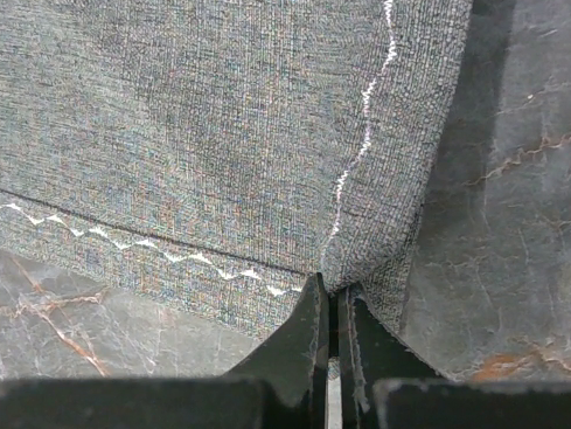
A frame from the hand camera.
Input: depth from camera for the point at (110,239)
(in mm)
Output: 201 millimetres
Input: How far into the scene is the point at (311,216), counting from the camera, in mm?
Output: 165 millimetres
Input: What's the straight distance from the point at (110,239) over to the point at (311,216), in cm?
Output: 8.4 centimetres
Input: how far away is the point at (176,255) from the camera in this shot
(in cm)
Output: 18.9 centimetres
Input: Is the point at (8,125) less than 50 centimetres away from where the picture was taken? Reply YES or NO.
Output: YES
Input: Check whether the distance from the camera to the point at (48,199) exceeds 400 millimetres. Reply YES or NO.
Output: NO
